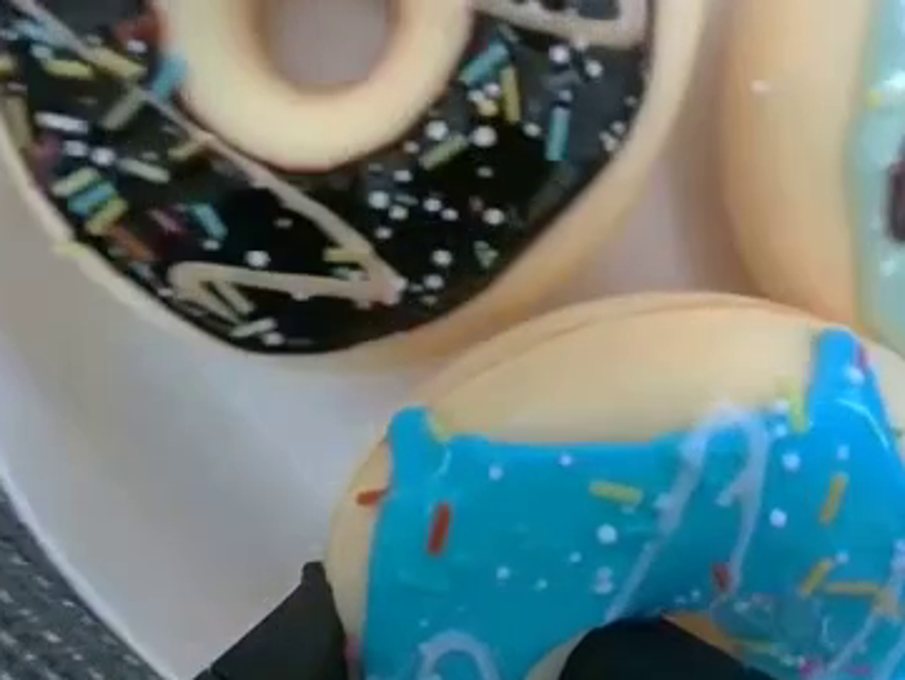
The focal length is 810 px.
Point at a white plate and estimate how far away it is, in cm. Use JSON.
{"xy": [171, 450], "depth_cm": 12.0}
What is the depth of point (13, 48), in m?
0.082
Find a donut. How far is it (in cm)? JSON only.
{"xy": [304, 222], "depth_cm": 8.5}
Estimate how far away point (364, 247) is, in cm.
8.6
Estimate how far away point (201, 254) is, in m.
0.087
